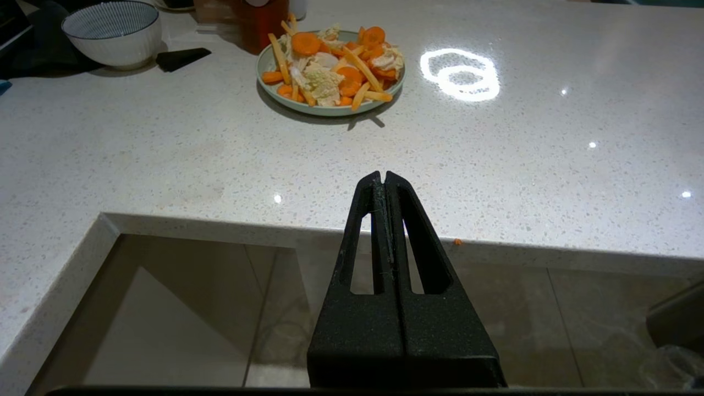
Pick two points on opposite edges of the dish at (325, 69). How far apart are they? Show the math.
Physical size ≈ 19.9 cm
Endpoints: (257, 64), (405, 76)
Size in the image = √((405 - 257)² + (76 - 64)²) = 148 px
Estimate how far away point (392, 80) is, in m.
0.47
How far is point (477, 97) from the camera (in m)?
0.49
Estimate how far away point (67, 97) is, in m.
0.46
